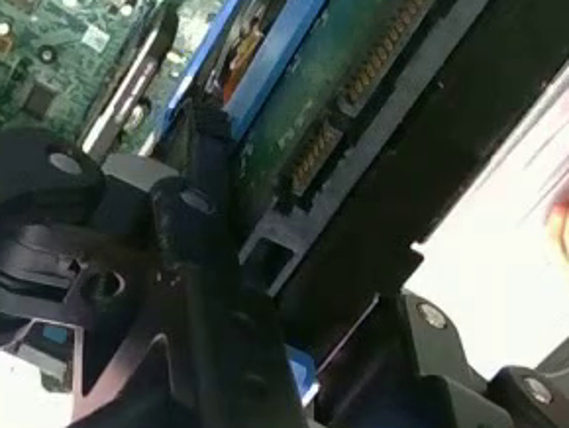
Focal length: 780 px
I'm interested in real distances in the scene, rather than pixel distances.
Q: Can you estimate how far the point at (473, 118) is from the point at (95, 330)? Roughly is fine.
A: Approximately 6 cm
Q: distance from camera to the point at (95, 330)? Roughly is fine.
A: Approximately 11 cm
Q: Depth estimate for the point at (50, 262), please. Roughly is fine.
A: Approximately 10 cm
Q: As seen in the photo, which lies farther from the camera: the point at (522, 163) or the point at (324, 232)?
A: The point at (522, 163)
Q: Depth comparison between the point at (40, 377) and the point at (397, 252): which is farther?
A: The point at (40, 377)
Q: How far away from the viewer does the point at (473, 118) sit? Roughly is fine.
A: Approximately 11 cm
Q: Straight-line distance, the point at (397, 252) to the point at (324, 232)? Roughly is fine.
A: Approximately 1 cm
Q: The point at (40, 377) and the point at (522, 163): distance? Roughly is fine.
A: Approximately 33 cm
